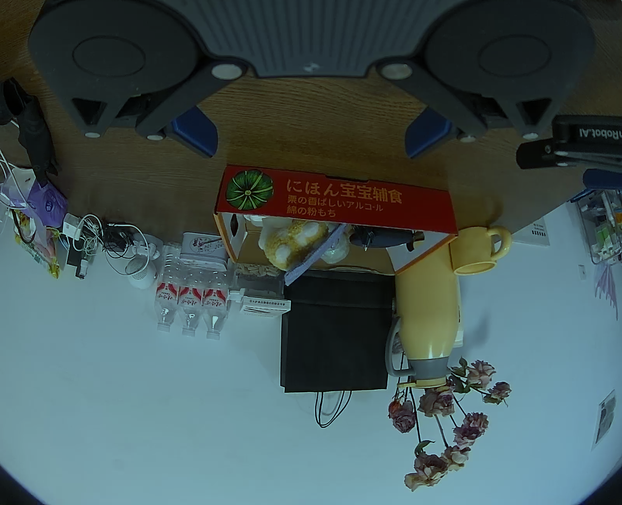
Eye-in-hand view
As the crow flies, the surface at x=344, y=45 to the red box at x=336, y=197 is 31 cm.
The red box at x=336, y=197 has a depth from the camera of 36 cm.
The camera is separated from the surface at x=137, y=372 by 56 cm.
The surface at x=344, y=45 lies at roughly 5 cm from the camera.
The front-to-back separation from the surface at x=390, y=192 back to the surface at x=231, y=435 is 18 cm.
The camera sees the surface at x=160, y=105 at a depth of 7 cm.
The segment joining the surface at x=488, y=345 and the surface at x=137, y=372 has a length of 106 cm.
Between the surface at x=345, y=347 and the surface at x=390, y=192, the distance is 39 cm.
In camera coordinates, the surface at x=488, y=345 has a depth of 78 cm.
